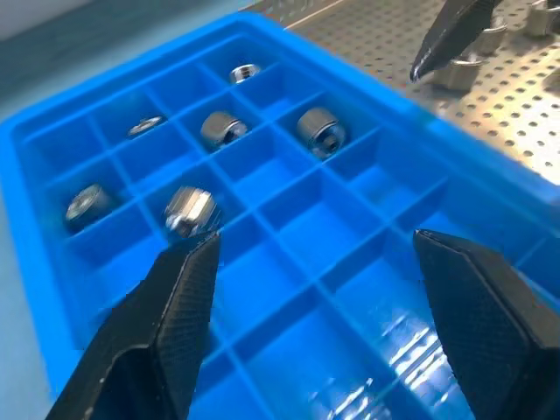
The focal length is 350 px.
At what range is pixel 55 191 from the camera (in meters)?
0.237

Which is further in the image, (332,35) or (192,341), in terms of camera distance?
(332,35)

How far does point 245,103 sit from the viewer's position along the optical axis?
0.852 ft

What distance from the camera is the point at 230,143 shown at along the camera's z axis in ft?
0.771

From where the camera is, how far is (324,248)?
213 millimetres

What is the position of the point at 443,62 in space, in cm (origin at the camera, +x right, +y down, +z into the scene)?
(7.5, -6.8, 15.5)

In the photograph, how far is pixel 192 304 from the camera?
0.247 feet

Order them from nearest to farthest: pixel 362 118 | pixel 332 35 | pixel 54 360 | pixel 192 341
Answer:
pixel 192 341 < pixel 54 360 < pixel 362 118 < pixel 332 35

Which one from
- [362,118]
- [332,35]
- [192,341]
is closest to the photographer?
[192,341]

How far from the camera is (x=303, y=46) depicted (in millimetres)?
261

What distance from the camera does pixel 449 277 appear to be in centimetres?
8.3

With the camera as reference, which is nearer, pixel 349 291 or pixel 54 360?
pixel 54 360

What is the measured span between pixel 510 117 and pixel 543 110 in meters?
0.027

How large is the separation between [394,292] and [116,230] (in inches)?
6.88

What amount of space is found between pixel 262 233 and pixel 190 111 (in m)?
0.123

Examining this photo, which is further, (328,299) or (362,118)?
(362,118)

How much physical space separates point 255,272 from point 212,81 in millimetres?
176

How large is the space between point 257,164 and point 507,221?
16.2cm

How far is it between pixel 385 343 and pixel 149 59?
269 mm

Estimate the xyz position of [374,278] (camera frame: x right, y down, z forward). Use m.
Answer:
(0.054, 0.038, 0.196)

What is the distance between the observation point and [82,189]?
0.813ft

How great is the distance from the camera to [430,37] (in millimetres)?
149

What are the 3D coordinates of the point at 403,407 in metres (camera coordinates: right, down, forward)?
(0.053, 0.084, 0.145)
